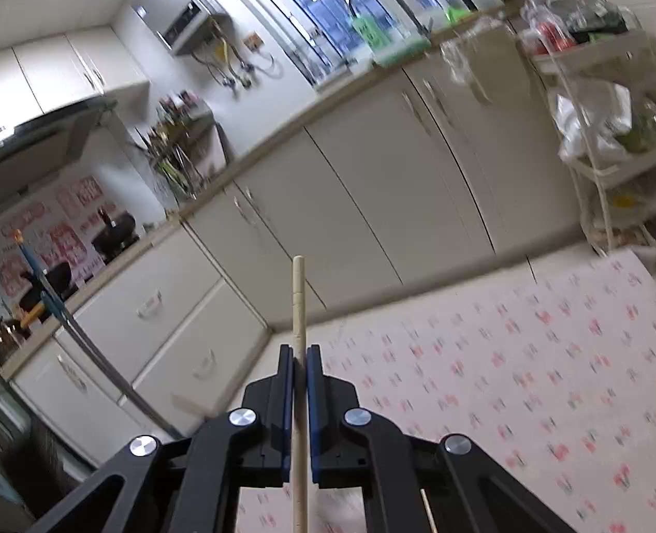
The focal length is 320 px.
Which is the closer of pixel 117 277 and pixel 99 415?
pixel 99 415

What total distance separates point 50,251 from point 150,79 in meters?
1.197

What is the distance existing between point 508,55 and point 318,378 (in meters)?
0.844

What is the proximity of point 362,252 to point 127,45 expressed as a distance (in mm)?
2007

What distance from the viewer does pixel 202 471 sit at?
0.053m

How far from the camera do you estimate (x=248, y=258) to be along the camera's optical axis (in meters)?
1.374

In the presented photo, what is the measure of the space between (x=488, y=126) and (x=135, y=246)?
1.324 meters

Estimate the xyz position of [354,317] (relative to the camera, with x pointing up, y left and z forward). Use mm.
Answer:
(-217, -113, 1342)

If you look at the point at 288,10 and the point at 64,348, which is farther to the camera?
the point at 288,10

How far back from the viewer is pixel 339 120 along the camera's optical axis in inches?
36.37

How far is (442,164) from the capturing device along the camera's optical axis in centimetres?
89.9

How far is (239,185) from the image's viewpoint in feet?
3.831

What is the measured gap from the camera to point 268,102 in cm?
147.3

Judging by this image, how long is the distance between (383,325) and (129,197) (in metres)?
1.665

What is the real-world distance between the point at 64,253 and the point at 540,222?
6.935ft

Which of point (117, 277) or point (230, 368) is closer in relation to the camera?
point (117, 277)

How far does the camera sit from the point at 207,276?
1.391 metres

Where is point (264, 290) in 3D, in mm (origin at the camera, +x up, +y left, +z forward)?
(-108, 291, 1452)

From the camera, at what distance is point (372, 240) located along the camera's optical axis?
1.140 meters

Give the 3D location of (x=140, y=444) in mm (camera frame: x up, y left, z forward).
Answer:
(-42, 44, 57)

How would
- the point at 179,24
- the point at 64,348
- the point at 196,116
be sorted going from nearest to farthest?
the point at 64,348
the point at 179,24
the point at 196,116

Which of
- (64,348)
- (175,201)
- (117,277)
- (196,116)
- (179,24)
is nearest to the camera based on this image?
(64,348)

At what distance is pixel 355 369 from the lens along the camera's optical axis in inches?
16.00
